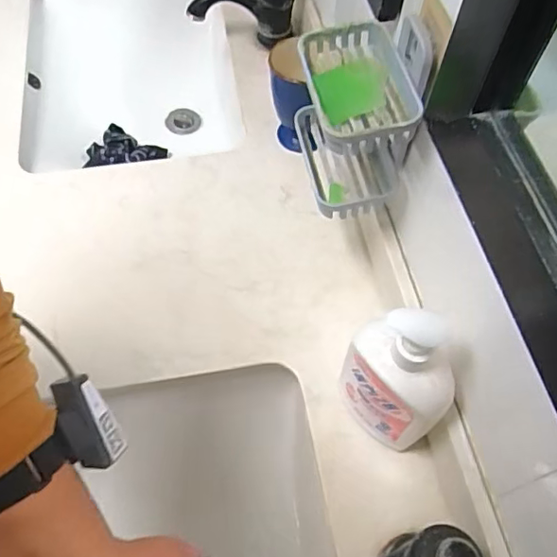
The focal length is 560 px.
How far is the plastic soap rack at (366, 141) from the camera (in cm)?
51.6
